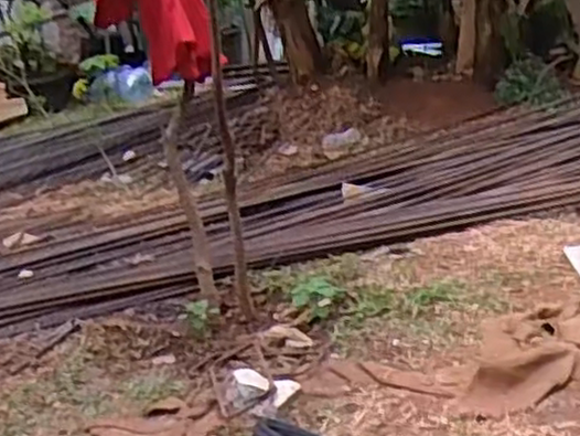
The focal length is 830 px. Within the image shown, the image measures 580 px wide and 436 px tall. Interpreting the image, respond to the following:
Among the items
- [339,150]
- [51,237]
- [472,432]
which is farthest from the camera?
[339,150]

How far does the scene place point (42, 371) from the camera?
1.673m

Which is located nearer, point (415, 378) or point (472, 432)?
point (472, 432)

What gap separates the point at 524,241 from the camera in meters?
2.042

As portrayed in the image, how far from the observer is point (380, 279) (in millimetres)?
1912

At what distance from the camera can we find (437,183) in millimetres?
2464

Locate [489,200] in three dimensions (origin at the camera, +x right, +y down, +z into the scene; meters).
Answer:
(0.573, -0.051, 2.352)

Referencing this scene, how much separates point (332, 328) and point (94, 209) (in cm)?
126.1

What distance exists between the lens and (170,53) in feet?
5.616

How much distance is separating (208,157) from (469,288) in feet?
4.529

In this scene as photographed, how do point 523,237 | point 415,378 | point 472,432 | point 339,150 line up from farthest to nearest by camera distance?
point 339,150 > point 523,237 > point 415,378 > point 472,432

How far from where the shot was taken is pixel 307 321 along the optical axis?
5.639ft

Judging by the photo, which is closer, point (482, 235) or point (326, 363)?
point (326, 363)

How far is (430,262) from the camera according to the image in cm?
200.3

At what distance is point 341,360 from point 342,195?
91.4cm

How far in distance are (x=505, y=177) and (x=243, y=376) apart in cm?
131.1

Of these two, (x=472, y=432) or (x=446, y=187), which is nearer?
(x=472, y=432)

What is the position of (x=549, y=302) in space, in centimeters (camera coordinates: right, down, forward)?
(52.9, 17.3, 165.4)

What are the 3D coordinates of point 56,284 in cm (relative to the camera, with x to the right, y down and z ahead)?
(-55.9, 16.0, 202.0)

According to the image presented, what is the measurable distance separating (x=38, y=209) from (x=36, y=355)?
103.4 cm

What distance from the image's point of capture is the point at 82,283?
201.6 centimetres

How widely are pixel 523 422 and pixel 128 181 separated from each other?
1.836m

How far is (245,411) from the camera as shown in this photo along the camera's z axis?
143.7 cm
